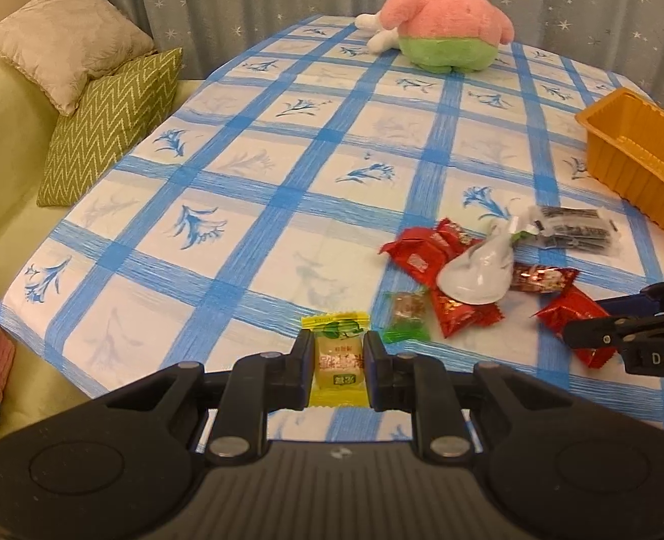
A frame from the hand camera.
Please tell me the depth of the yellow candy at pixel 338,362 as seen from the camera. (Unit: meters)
0.140 meters

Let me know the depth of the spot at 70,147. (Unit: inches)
30.1 inches

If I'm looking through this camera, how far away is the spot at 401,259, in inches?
10.4 inches

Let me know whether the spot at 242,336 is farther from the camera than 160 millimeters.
yes

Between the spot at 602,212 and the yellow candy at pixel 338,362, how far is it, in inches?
13.1 inches

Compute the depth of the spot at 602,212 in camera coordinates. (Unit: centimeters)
30.9 centimeters

